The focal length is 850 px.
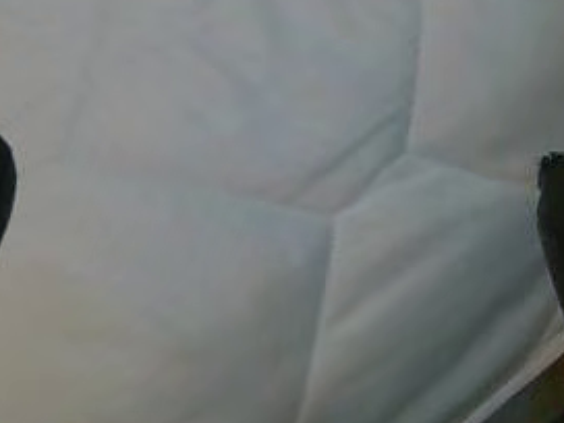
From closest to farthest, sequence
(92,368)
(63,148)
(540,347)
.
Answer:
(92,368) → (63,148) → (540,347)

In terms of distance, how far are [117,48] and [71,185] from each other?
0.191 ft

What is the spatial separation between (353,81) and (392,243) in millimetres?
58

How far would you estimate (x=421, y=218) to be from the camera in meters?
0.297

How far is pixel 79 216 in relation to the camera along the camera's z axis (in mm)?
277

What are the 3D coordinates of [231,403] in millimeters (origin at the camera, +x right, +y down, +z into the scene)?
(-17, 59, 272)

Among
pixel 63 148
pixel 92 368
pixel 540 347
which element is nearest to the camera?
pixel 92 368

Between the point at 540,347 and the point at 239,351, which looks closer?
the point at 239,351

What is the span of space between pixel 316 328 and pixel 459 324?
2.35 inches

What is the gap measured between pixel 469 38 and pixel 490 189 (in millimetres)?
55

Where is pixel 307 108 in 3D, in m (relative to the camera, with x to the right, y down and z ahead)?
(0.008, -0.036, 0.296)

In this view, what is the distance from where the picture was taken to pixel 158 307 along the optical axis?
0.269 m

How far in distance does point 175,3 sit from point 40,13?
0.055 m

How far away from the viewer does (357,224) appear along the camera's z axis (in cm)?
29.0

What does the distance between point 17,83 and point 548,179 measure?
241 mm

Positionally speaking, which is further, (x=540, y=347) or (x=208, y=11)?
(x=540, y=347)

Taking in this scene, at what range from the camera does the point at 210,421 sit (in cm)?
26.9

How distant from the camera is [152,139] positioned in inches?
11.39

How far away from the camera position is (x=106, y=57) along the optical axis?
1.005 ft

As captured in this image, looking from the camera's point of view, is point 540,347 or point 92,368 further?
point 540,347

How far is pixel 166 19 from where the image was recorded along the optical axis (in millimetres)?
312

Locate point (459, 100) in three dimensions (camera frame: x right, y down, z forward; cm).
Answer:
(6.2, -3.9, 30.4)

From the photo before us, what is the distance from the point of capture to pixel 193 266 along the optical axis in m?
0.274
